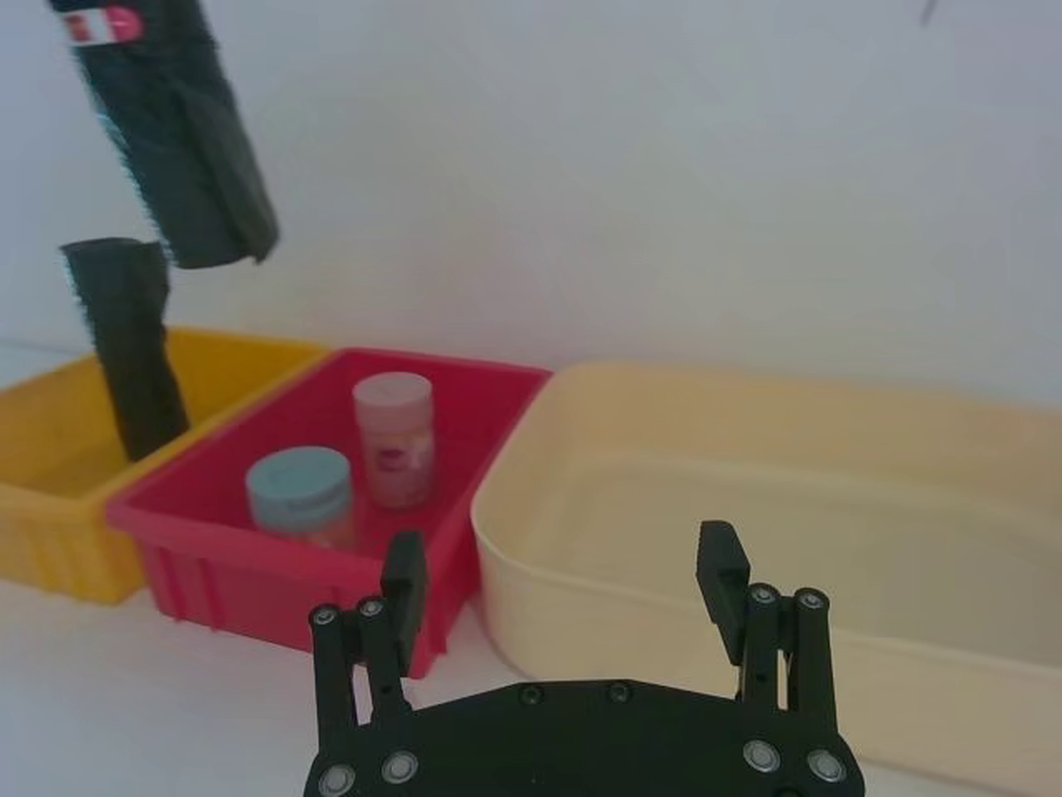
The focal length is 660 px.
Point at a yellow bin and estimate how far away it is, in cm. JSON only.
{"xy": [63, 464], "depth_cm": 48.0}
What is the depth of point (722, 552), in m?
0.159
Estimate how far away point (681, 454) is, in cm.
47.7
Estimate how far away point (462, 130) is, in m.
0.464
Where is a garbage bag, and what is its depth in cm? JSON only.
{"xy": [145, 53], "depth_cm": 22.6}
